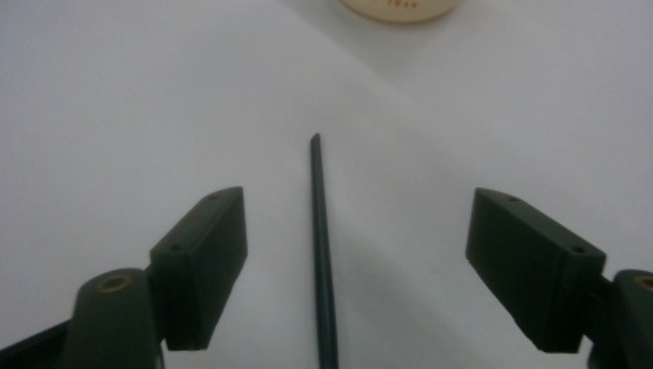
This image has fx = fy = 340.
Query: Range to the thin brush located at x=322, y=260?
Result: Its depth is about 5.9 in.
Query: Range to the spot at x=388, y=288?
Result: Its depth is about 5.8 in.
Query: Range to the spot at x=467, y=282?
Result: Its depth is about 5.9 in.
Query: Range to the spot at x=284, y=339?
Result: Its depth is about 5.4 in.
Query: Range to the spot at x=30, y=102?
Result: Its depth is about 7.2 in.
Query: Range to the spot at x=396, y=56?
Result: Its depth is about 8.2 in.
